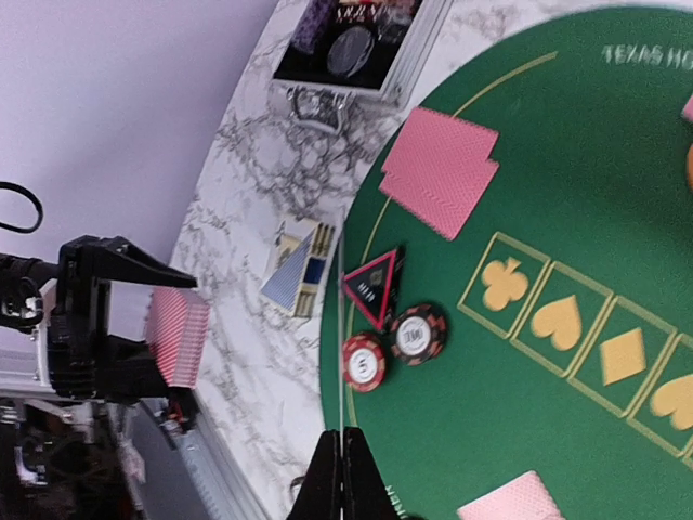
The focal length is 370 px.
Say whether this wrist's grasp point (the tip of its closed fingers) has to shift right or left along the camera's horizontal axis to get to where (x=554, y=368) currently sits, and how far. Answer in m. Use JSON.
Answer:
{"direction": "right", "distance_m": 0.129}

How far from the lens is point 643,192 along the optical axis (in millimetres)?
165

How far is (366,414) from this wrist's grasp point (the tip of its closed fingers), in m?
0.205

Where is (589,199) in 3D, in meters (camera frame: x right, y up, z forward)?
(0.153, 0.035, 0.190)

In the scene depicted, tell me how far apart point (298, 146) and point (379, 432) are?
1.016 feet

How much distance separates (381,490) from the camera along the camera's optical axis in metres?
0.064

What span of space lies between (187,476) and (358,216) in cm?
50.4

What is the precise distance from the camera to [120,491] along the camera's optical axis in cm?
236.9

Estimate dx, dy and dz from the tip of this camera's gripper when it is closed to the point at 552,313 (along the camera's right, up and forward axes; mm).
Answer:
(128, 18, 104)

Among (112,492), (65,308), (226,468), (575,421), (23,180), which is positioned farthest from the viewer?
(112,492)

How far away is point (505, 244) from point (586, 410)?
118 mm

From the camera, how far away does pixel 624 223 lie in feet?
0.567

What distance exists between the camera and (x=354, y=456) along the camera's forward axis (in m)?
0.077

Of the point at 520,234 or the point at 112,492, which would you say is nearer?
the point at 520,234

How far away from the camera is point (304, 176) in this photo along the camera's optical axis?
1.298 ft

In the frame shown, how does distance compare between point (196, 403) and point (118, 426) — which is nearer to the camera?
point (196, 403)

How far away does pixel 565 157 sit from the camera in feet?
0.667

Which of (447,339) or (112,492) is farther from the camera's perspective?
(112,492)

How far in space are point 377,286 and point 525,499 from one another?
0.190m

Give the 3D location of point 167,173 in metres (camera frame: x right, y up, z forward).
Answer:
(-0.307, 0.151, 0.615)

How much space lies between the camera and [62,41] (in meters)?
0.395

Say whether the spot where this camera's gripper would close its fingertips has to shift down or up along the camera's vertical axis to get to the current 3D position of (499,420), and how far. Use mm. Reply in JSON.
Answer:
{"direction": "down", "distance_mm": 53}

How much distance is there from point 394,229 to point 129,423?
0.845 m

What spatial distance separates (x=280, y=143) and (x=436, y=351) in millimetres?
316

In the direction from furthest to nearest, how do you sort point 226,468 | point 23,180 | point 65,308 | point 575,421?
point 23,180
point 226,468
point 65,308
point 575,421

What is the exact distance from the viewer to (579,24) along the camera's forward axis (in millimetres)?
197

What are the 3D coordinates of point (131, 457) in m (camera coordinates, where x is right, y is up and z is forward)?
(-0.515, -0.499, 0.742)
